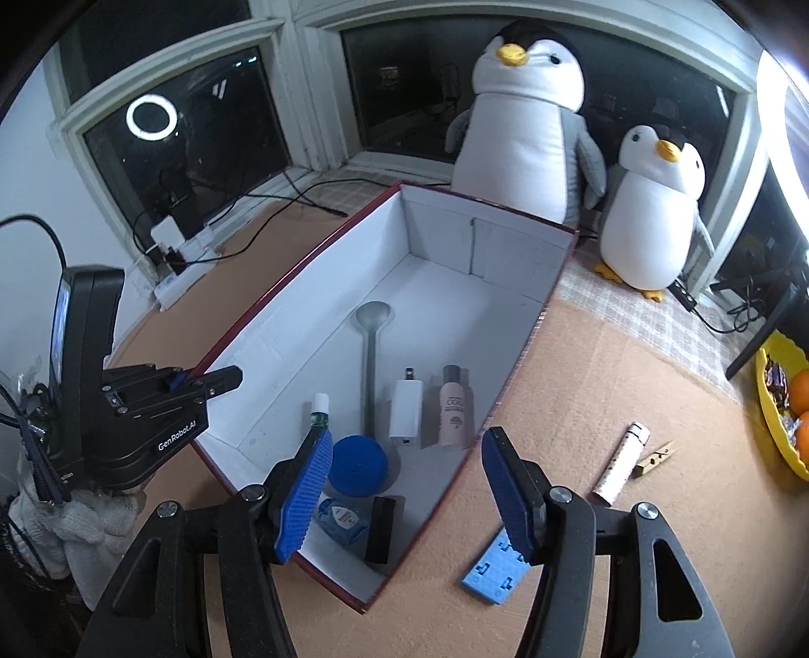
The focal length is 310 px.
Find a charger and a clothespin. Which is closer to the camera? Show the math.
Charger: pixel (405, 413), depth: about 22.8 cm
Clothespin: pixel (655, 458), depth: about 19.9 cm
Depths: 19.9 < 22.8
Closer: clothespin
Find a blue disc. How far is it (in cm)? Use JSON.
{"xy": [357, 465], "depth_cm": 22.8}
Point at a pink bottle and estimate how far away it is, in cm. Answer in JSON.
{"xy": [455, 410], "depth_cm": 24.1}
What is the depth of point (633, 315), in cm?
29.8
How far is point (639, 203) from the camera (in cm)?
23.9
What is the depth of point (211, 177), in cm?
43.6
